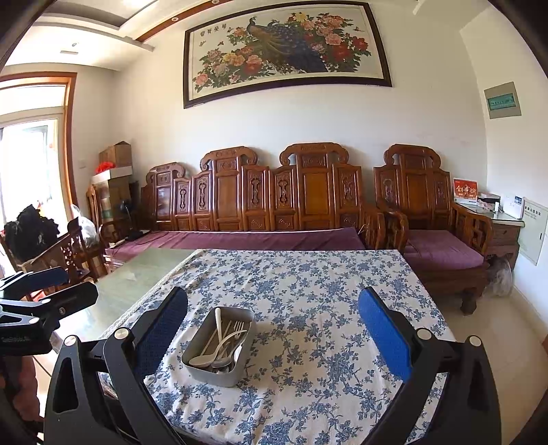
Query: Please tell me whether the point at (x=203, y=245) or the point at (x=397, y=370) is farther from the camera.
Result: the point at (x=203, y=245)
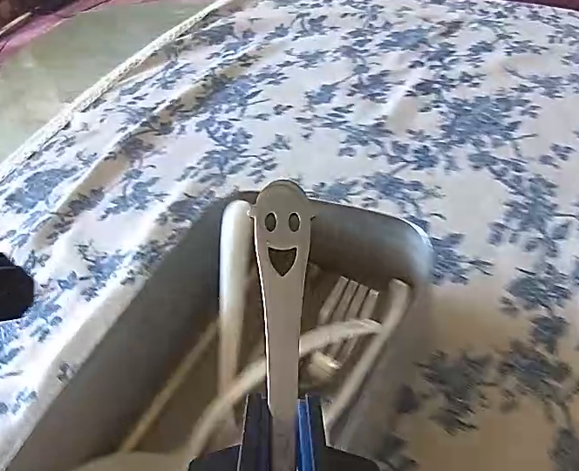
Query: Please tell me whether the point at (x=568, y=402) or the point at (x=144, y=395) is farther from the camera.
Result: the point at (x=144, y=395)
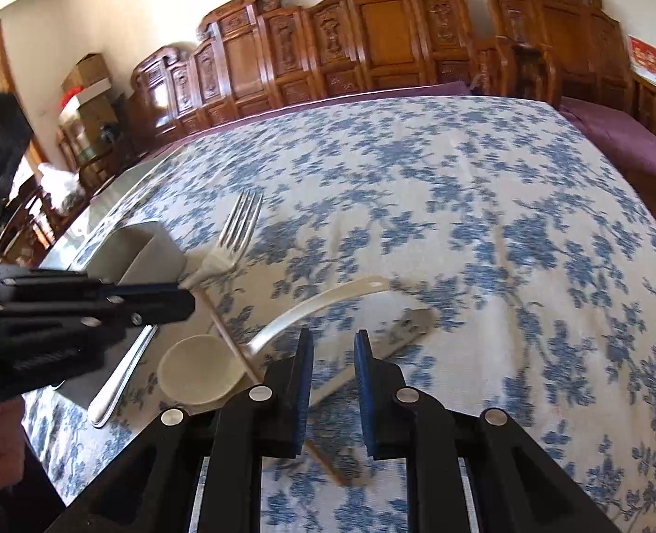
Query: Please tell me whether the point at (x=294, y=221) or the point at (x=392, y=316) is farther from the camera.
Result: the point at (x=294, y=221)
